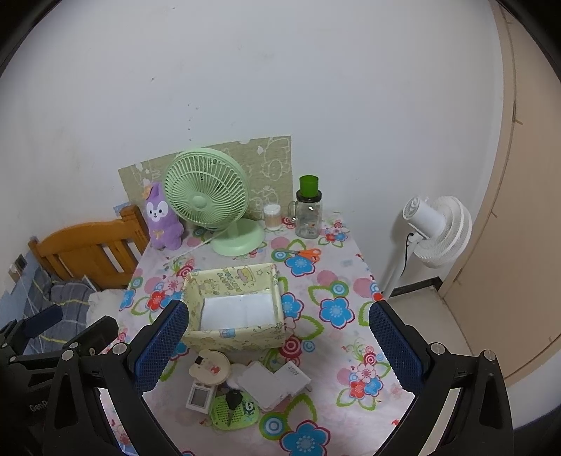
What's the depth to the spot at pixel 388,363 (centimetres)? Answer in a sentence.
As far as I can tell, the spot at pixel 388,363 is 34.2 centimeters from the camera.
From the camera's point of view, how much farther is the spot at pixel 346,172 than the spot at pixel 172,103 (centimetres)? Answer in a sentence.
The difference in camera distance, the spot at pixel 346,172 minus the spot at pixel 172,103, is 21.2 centimeters.
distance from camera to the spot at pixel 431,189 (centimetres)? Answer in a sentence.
From the lens, the spot at pixel 431,189 is about 75.8 centimeters away.
